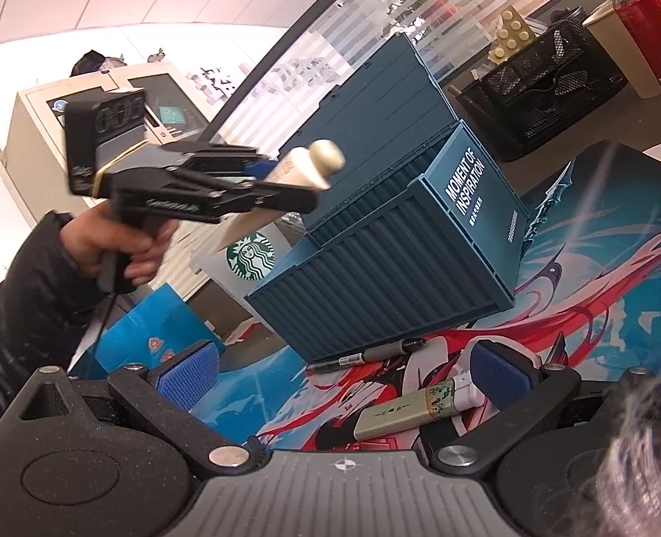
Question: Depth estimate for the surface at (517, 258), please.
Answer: about 9.5 in

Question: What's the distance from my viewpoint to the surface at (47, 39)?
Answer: about 62.3 in

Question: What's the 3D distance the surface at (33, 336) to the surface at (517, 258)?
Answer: about 16.5 in

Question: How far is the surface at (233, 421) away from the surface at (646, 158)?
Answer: about 18.1 in

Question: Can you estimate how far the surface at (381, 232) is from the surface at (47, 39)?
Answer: about 102.8 in

